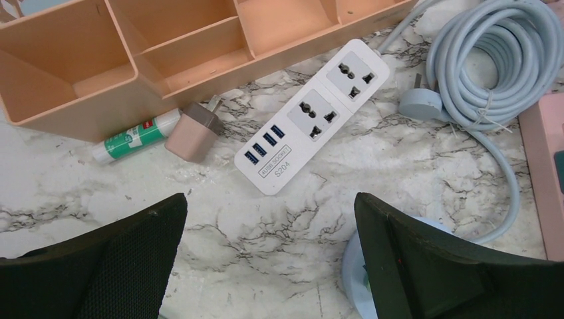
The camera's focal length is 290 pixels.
For an observer opposite the camera and looking at it, does the white power strip at <284, 144> appear to the left of the pink power strip at <541, 119>?
No.

If you scanned the image starting at its right edge, which would you reach last, the pink power strip at <541, 119> or the white power strip at <284, 144>?
The white power strip.

